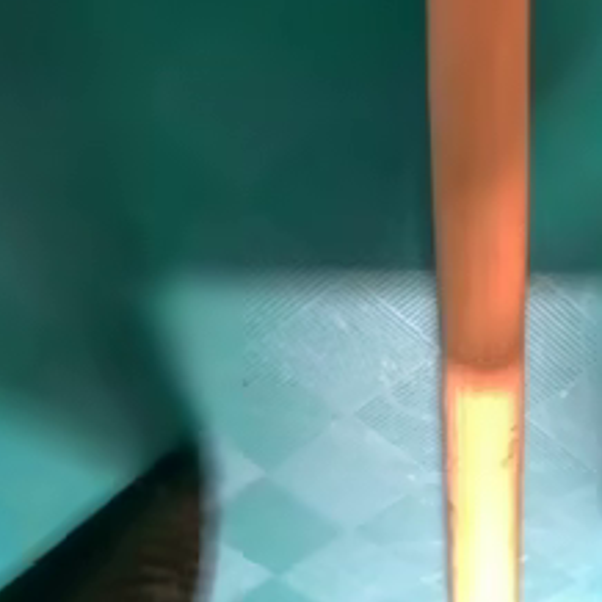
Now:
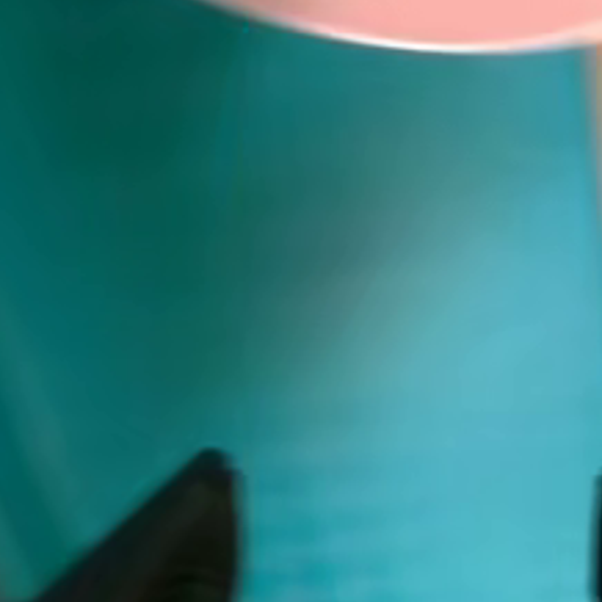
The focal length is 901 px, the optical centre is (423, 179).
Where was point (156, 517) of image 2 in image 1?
on the gripper
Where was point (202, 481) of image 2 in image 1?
on the gripper
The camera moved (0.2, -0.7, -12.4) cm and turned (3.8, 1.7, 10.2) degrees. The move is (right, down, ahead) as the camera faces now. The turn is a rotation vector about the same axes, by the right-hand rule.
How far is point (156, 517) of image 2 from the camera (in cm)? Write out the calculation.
Same point in image 1: it moves with the camera, so can't triangulate
Depth by eye: about 7.6 cm
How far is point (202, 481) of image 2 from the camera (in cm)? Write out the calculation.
Same point in image 1: it moves with the camera, so can't triangulate
Depth by eye: about 8.4 cm
